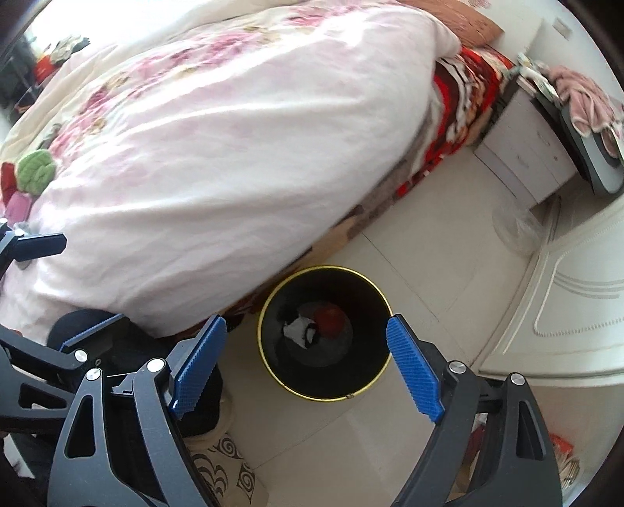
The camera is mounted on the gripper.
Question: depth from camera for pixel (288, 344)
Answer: 58.6 cm

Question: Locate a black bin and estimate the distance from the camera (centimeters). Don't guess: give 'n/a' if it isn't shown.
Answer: (326, 335), 59.8 cm

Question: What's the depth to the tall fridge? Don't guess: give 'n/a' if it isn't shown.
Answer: n/a

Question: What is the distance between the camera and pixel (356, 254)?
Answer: 69.1 cm

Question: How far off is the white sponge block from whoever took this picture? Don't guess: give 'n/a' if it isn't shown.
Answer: n/a

